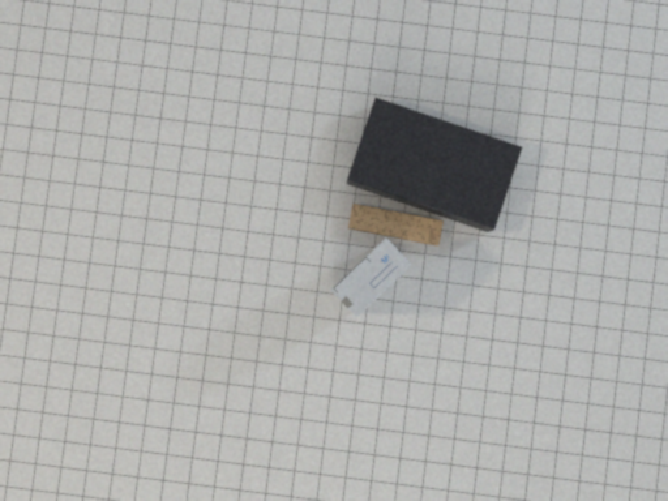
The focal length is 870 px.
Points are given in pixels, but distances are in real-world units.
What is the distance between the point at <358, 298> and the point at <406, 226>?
4.8 in
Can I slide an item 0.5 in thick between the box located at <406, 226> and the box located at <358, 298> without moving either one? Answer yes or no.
no
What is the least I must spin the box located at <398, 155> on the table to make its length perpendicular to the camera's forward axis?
19 degrees
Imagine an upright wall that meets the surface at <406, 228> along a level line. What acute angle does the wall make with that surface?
90 degrees
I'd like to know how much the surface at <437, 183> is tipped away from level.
0 degrees
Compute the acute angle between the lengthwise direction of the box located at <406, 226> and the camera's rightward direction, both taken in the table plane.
11 degrees
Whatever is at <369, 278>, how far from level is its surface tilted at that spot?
0 degrees
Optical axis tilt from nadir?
2 degrees
